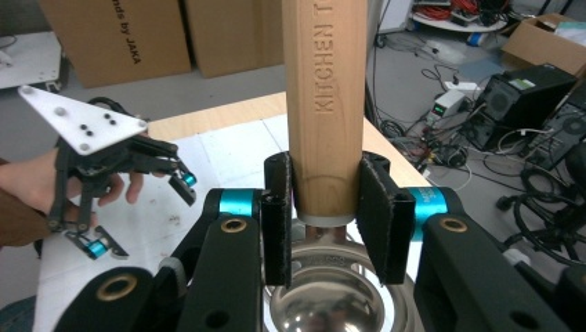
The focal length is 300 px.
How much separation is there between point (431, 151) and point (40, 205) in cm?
154.6

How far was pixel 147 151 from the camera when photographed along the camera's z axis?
33.2 centimetres

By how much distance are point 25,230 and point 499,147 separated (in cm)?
182.5

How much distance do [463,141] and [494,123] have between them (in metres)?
0.176

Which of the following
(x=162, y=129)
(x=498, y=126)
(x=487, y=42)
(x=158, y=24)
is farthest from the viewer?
(x=487, y=42)

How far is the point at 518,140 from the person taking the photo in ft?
4.895

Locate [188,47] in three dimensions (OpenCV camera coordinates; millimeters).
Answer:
(-669, -760, 1929)

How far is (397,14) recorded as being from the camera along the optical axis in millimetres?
2396

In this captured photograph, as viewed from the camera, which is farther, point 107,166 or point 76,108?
point 107,166

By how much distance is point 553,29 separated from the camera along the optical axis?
2.118 m

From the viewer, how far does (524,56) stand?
7.157 feet

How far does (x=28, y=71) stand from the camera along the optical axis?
1683 millimetres

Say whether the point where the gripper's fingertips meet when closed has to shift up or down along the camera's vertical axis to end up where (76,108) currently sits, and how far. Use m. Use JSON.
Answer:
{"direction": "up", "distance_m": 0.055}

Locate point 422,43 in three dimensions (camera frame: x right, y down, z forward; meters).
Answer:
(1.053, -0.991, 2.426)

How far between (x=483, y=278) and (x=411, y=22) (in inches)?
116.48

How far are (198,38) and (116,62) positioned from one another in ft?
1.595

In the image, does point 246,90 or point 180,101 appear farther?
point 246,90

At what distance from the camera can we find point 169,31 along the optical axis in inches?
67.25

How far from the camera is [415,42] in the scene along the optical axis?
244.8 cm

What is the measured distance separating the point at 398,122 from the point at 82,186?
165.6 centimetres

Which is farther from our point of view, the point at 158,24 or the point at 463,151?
the point at 158,24

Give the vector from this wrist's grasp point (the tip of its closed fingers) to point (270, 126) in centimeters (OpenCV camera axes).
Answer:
(-5.3, -8.4, 48.4)

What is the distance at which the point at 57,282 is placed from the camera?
0.370m

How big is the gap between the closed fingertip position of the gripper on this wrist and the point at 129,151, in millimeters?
277

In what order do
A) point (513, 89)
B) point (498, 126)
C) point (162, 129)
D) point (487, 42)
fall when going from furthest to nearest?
1. point (487, 42)
2. point (498, 126)
3. point (513, 89)
4. point (162, 129)

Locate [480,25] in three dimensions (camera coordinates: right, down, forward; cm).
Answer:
(149.9, -111.9, 238.0)

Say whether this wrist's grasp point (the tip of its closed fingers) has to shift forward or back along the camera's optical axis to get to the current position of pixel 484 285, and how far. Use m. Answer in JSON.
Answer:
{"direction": "back", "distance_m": 0.064}
